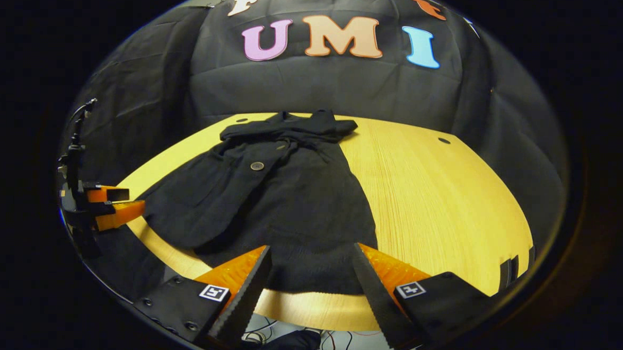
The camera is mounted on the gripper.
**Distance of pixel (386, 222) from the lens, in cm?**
20.6

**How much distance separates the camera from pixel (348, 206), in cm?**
22.8

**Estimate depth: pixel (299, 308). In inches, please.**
4.4

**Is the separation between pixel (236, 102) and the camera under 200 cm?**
Yes.

